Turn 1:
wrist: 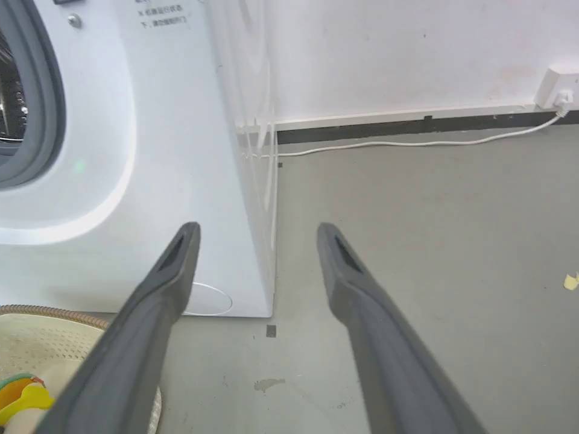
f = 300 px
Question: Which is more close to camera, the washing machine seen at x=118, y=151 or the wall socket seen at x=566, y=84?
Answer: the washing machine

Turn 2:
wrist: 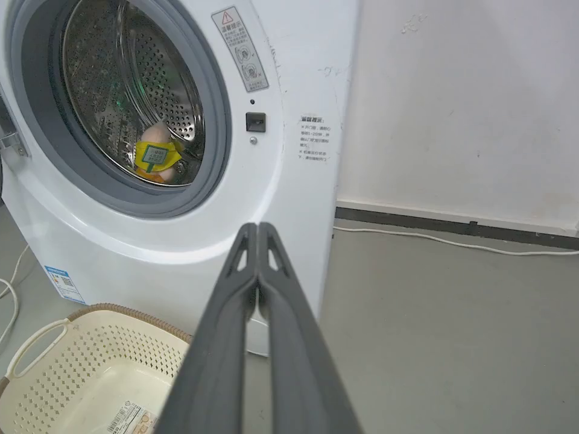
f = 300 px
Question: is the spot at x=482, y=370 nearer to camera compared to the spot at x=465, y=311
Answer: yep

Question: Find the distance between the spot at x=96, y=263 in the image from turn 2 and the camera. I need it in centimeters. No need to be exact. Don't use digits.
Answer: fifty-three centimetres

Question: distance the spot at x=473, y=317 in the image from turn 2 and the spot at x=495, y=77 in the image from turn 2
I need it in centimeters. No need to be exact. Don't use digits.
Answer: fifty-four centimetres

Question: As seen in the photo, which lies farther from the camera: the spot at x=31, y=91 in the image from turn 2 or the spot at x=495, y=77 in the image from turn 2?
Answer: the spot at x=495, y=77 in the image from turn 2

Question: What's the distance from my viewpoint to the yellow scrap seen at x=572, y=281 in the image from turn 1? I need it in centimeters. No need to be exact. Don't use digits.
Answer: fifty-four centimetres

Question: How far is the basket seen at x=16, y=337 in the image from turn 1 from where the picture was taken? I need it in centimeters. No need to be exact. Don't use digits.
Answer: forty centimetres

